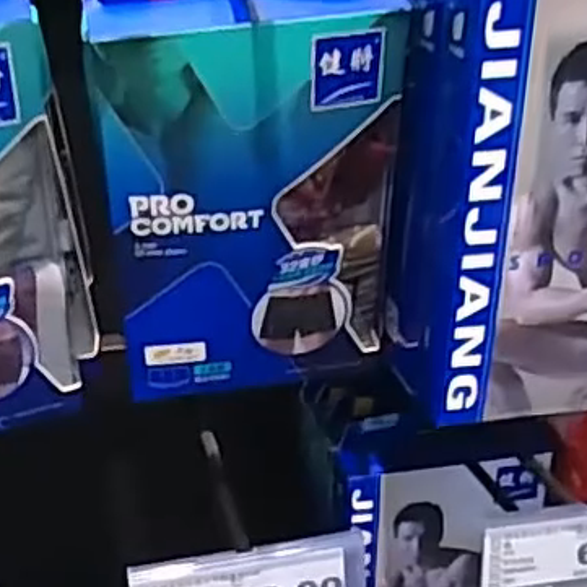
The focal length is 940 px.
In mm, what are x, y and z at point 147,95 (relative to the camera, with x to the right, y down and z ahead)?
(-62, -81, 398)

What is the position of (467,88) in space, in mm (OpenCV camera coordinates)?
(65, -77, 381)

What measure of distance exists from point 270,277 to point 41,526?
1.205 ft

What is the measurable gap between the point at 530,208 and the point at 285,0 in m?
0.13

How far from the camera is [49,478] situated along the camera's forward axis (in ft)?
2.30

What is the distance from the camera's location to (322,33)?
39.9 centimetres

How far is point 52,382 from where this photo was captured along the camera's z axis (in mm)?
441

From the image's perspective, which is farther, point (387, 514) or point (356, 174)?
point (387, 514)

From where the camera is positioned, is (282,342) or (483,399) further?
(282,342)

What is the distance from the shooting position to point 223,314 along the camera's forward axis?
46.4 cm

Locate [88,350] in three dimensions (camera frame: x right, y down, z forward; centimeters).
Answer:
(-11.1, 3.1, 49.8)

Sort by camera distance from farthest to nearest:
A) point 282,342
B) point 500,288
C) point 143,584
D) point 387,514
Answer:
1. point 387,514
2. point 282,342
3. point 500,288
4. point 143,584

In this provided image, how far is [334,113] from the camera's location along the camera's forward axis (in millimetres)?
416

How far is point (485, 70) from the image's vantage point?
0.37 meters

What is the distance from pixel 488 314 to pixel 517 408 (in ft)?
0.18

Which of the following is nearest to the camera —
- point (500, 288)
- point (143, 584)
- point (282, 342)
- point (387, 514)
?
point (143, 584)

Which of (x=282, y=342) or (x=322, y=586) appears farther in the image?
(x=282, y=342)

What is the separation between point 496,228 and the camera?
400 millimetres

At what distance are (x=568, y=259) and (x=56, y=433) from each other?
1.397 ft

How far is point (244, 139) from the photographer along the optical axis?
413 mm

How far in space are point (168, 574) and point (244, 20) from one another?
228 mm

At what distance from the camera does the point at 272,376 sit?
490 mm

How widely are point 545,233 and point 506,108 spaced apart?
0.06 metres
